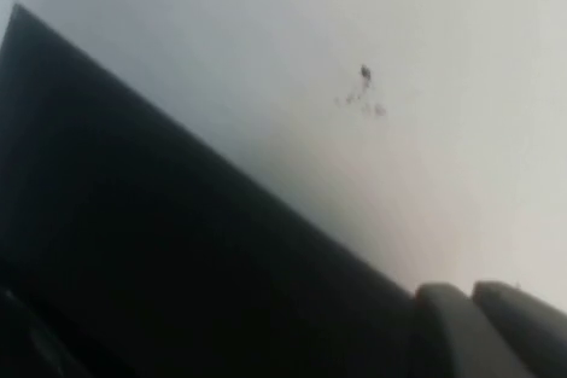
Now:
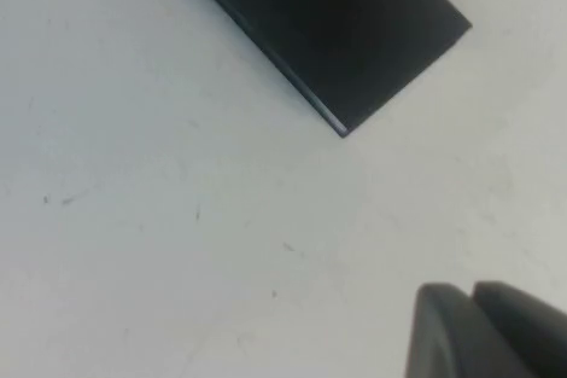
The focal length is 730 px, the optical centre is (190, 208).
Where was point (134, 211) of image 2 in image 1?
out of view
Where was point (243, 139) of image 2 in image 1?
out of view
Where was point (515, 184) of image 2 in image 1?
out of view
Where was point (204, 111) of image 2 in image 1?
out of view
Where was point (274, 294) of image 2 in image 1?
out of view
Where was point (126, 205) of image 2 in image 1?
out of view
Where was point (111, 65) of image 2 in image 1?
out of view
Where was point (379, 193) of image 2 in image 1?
out of view
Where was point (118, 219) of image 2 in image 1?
out of view
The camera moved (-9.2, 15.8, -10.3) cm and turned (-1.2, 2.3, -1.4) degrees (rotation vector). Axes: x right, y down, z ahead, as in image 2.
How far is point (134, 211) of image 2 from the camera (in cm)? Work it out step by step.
Match in image 1: out of view, so can't triangulate
Depth ≈ 33.7 cm
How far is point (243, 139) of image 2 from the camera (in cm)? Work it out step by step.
Match in image 1: out of view, so can't triangulate
Depth ≈ 33.0 cm
